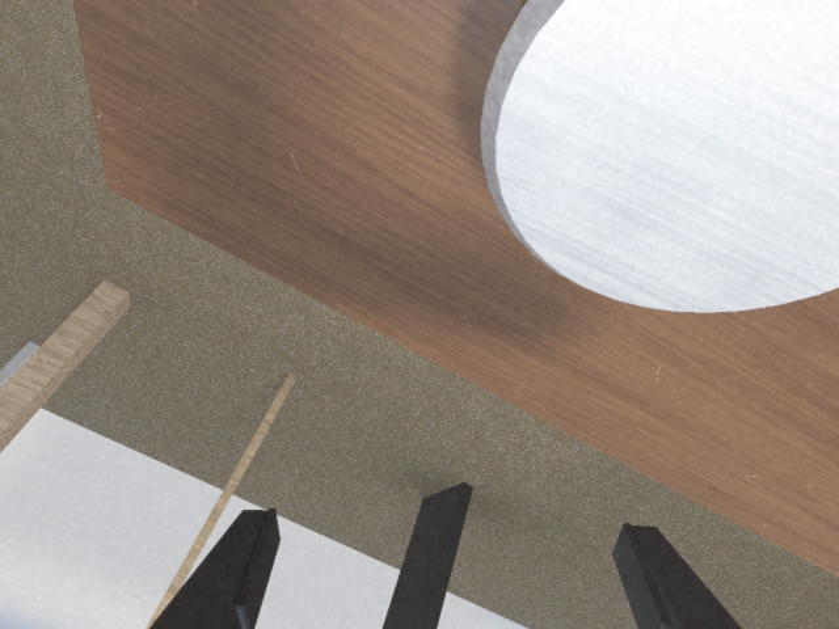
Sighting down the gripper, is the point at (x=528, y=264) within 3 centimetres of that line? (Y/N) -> N.
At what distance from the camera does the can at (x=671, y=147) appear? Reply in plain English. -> I'd say 8.6 centimetres.
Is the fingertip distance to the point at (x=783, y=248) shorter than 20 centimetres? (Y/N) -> Y.
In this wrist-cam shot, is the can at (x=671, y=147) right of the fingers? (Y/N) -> Y.
